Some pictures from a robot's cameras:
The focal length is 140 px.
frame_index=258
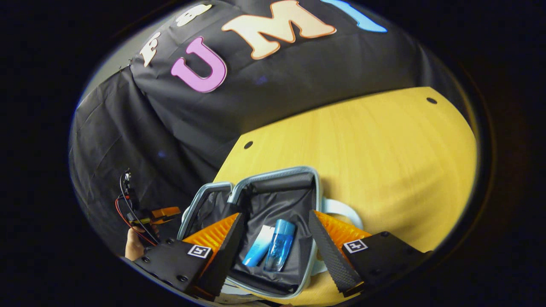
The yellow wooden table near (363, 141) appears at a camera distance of 32.7 cm.
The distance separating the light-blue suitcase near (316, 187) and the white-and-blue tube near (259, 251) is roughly 19.9 cm.
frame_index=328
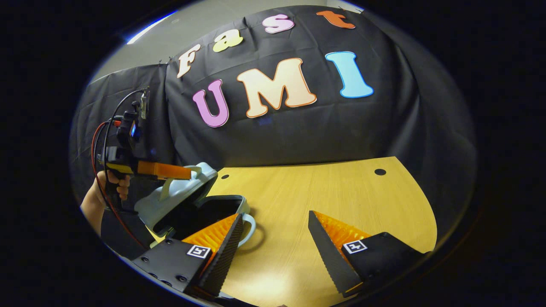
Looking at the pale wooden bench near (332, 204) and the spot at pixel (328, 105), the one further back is the spot at pixel (328, 105).
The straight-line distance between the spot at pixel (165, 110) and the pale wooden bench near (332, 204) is 128.4 cm.
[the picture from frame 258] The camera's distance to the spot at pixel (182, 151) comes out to 77.0 cm.
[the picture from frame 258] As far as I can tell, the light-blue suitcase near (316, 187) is 25.0 cm from the camera.
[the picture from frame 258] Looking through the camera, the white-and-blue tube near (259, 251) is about 22.4 cm away.
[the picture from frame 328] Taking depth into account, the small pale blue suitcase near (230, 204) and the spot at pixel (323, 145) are 54.0 cm apart.
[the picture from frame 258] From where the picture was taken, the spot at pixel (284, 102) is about 55.7 cm away.
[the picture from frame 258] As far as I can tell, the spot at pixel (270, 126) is 66.9 cm from the camera.
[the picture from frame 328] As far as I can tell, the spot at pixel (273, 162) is 79.8 cm from the camera.
